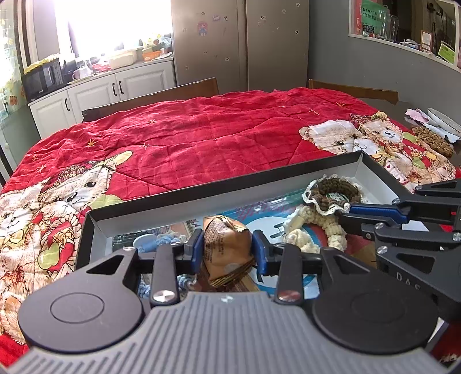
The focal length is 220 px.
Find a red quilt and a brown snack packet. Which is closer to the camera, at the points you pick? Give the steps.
Red quilt: at (168, 146), depth ~ 32.9 cm
Brown snack packet: at (228, 238), depth ~ 13.1 cm
Comparison: 13.1 < 32.9
Closer: brown snack packet
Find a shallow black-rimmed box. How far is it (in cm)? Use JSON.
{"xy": [173, 206], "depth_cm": 19.4}
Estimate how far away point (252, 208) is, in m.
0.21
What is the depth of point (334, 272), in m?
0.07
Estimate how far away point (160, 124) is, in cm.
38.7
